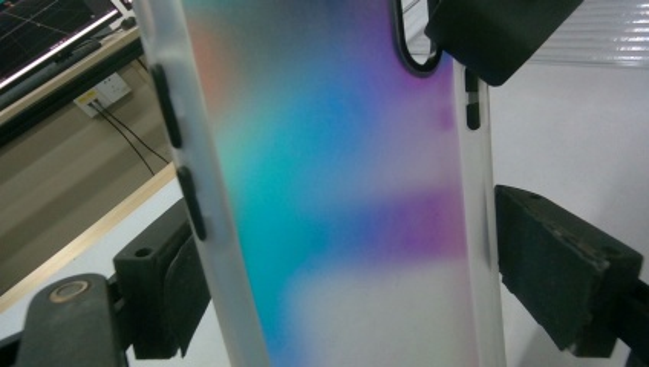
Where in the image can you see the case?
(345, 190)

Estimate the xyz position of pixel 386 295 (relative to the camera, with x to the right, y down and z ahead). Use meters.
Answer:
(0.015, 0.027, 0.079)

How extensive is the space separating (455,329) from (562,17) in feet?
0.248

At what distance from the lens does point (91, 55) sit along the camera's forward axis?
1.139m

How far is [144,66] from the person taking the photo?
4.053 ft

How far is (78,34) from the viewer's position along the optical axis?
136.2 centimetres

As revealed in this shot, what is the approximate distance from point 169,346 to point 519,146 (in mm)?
202

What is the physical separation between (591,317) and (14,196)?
1493mm

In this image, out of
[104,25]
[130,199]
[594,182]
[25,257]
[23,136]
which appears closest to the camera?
[594,182]

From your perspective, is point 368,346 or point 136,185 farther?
point 136,185

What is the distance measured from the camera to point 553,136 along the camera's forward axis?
18.9 cm

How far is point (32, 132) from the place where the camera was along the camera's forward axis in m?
1.080

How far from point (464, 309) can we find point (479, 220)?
0.024 metres

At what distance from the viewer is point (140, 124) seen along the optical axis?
1271 millimetres

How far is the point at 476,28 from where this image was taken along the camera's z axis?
73 mm

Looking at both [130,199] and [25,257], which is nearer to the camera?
[130,199]

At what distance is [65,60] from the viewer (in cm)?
136.9

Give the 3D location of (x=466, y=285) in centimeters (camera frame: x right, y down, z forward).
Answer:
(3.7, 2.6, 8.6)
